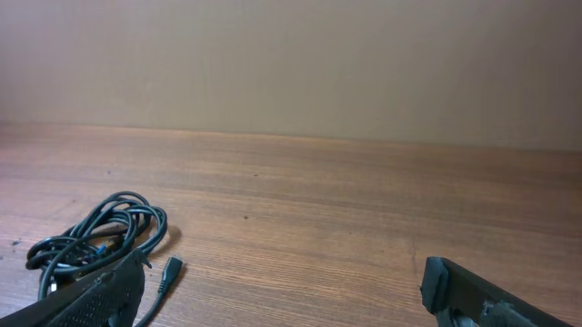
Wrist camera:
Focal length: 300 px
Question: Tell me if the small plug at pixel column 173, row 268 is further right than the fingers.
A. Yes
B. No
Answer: B. No

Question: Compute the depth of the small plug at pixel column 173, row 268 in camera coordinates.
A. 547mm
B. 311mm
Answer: B. 311mm

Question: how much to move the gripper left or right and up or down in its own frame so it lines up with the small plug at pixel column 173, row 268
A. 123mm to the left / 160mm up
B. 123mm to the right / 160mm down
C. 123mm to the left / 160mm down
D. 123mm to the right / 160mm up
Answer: C. 123mm to the left / 160mm down

